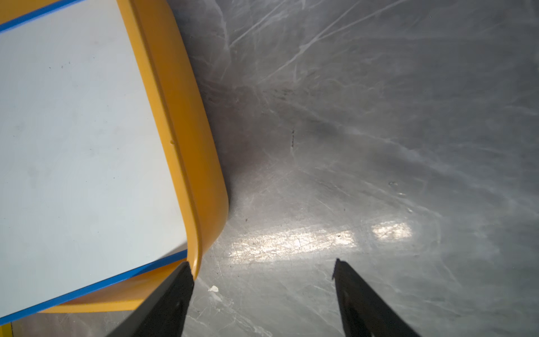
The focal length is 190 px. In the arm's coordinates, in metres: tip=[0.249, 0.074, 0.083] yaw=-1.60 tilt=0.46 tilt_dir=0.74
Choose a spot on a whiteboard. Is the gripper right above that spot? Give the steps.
Whiteboard: at (90, 214)
Where the gripper would land: (293, 214)
Gap right in the image ≈ -0.166 m
Gap up in the image ≈ 0.000 m
Image right, in the arm's axes = (cos(yaw), sin(yaw)) = (cos(-1.60), sin(-1.60)) = (-0.029, -1.000)
Image up, in the arm's axes = (-sin(yaw), cos(yaw)) = (1.000, -0.029)
Move = gap right × image right + gap up × image up = -0.166 × (-0.029, -1.000) + 0.000 × (1.000, -0.029) = (0.005, 0.166) m
Target = tip + move = (0.249, 0.074) + (0.005, 0.166) = (0.254, 0.240) m
Distance to move = √(0.005² + 0.166²) = 0.166 m
Lined up (within 0.02 m)? 0.166 ≥ 0.02, so no
